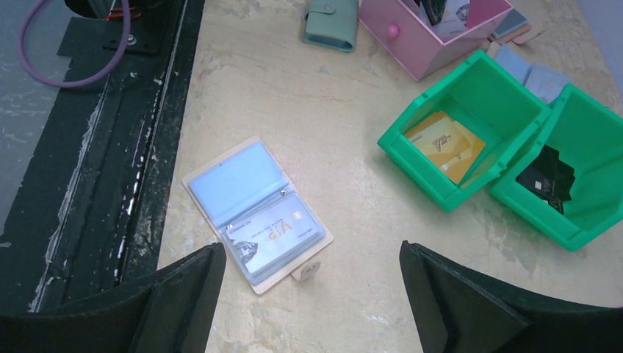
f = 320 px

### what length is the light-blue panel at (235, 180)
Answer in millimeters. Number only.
95

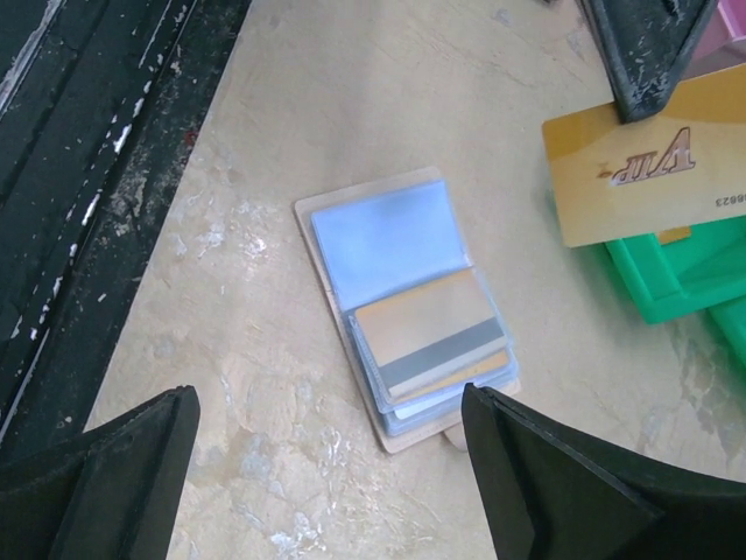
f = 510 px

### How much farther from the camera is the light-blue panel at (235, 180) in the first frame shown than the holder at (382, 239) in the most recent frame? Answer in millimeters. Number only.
53

